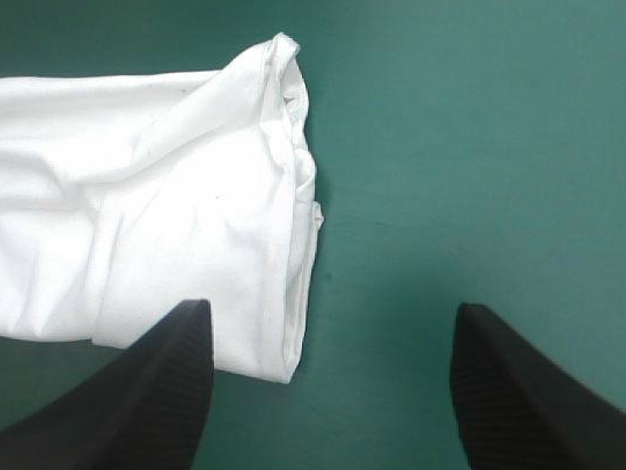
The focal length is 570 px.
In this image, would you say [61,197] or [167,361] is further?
[61,197]

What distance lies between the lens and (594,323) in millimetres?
275

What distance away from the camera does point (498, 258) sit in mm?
286

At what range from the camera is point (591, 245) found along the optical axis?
0.913ft

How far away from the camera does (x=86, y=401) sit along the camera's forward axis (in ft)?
0.27

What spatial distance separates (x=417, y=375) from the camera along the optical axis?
0.946 feet

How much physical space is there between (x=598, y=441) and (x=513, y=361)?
0.87 inches

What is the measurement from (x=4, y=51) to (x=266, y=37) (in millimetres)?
168

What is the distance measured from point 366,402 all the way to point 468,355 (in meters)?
0.19

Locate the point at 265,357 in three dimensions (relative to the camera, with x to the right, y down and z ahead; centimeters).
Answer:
(-2.2, 5.8, 27.8)

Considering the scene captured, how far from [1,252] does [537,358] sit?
312 mm

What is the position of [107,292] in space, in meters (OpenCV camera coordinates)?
(-0.099, 0.027, 0.281)

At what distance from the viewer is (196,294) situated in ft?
0.91

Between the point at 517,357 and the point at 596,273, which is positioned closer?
the point at 517,357

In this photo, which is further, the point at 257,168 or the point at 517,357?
the point at 257,168

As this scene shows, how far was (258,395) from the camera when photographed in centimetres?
30.3

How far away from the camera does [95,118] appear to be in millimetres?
325

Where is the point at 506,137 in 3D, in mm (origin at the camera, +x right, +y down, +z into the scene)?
(100, -51, 292)

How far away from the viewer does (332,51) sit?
31.5cm

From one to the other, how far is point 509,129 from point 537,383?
8.98 inches

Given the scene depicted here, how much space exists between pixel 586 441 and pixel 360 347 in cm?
22.5
